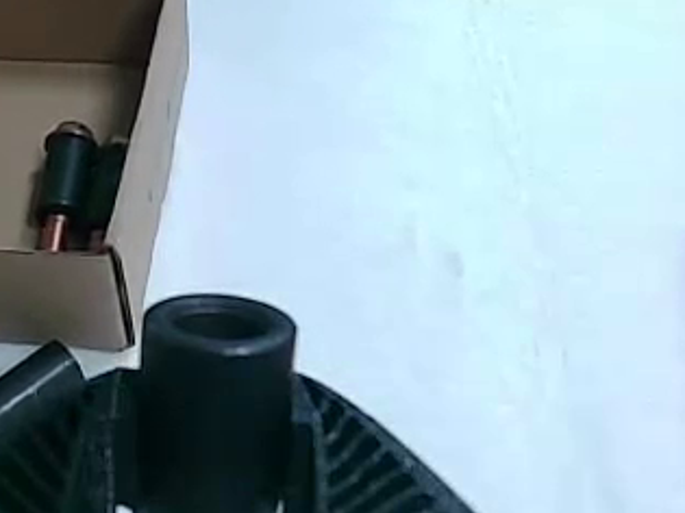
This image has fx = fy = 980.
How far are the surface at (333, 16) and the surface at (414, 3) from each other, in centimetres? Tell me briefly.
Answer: The Euclidean distance from the surface at (333, 16) to the surface at (414, 3) measures 3.7 cm.
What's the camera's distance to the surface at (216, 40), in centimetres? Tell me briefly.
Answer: The distance between the lens and the surface at (216, 40) is 43.1 cm.
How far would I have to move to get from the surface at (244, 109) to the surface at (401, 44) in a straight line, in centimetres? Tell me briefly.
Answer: The distance of the surface at (244, 109) from the surface at (401, 44) is about 7.8 cm.
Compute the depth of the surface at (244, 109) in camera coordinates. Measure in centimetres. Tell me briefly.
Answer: From where the picture was taken, the surface at (244, 109) is about 40.4 cm away.
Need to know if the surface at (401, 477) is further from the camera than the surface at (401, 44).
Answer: nope
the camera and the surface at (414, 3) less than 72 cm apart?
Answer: yep
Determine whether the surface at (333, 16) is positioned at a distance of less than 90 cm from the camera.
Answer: yep
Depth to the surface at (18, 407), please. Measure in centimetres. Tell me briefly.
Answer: From the lens, the surface at (18, 407) is about 29.6 cm away.
